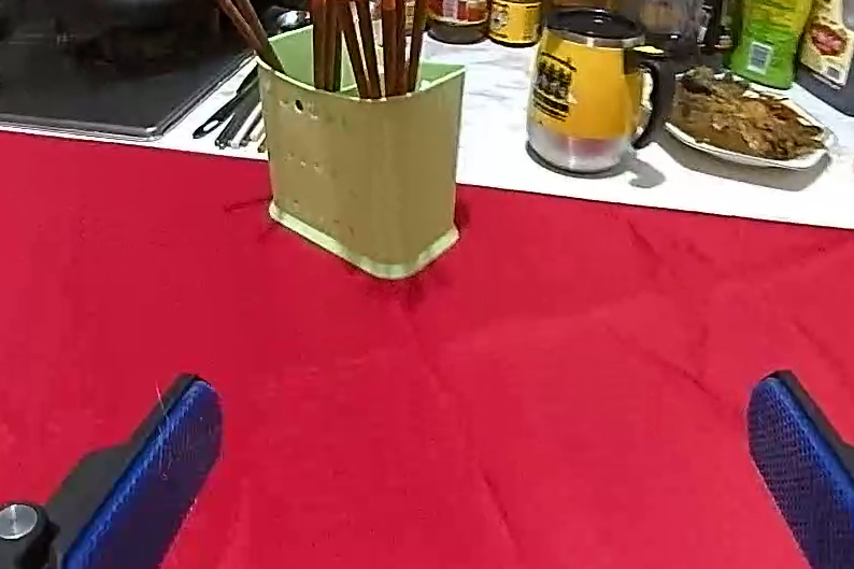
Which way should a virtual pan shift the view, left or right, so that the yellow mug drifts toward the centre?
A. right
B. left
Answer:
A.
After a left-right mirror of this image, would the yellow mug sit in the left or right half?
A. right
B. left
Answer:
B.
